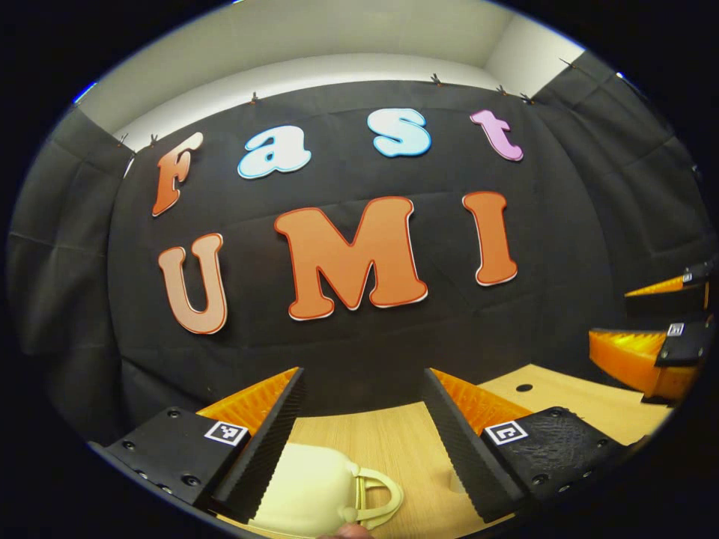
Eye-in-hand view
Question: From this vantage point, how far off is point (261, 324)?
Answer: roughly 57.2cm

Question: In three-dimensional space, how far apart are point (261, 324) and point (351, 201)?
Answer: roughly 42.8cm

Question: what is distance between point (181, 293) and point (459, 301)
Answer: roughly 79.8cm

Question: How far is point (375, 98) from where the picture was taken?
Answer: roughly 61.2cm

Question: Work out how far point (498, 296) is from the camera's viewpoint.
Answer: roughly 60.7cm

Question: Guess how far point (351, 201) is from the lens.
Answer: roughly 58.4cm

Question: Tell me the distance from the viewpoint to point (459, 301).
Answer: roughly 59.7cm

